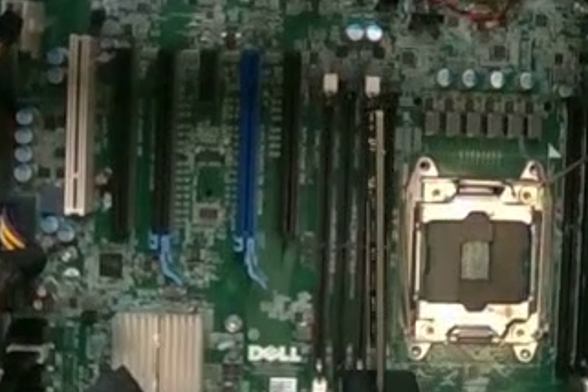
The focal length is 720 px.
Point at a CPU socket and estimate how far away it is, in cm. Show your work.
Position in the image: (471, 242)
Endpoints: (471, 343), (477, 180)
Size in pixels = √((477 − 471)² + (343 − 180)²) = 163 px
Actual size ≈ 8.3 cm
Distance = focal length × actual size / size in pixels = 720 × 8.3 / 163 = 36.7 cm
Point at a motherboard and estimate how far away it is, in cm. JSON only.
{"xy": [294, 178], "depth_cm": 35.7}
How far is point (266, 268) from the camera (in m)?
0.364
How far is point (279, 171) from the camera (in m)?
0.363
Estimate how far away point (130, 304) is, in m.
0.362
